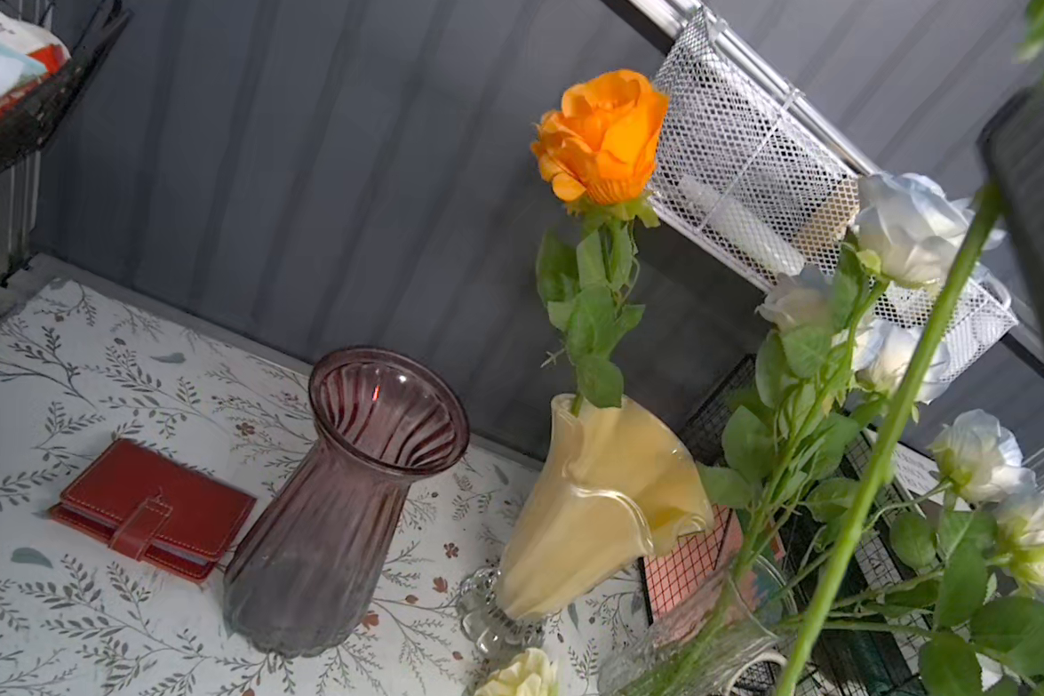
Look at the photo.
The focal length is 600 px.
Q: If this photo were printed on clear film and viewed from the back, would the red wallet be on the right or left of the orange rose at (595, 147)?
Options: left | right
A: right
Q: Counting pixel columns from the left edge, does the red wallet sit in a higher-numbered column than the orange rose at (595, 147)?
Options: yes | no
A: no
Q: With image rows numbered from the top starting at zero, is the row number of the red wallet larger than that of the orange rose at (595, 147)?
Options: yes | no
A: yes
